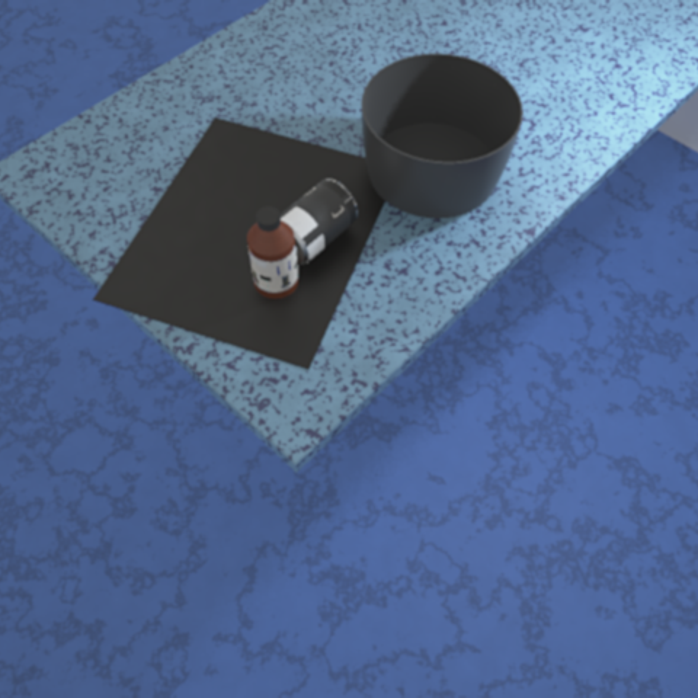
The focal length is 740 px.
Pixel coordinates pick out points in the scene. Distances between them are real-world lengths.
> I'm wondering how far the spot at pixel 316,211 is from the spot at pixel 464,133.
33.2 centimeters
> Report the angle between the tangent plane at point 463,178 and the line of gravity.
4°
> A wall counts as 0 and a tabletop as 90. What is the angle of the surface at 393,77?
3°
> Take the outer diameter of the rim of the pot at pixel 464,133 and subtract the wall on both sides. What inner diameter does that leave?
22.3 centimeters
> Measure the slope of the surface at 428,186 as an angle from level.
85°
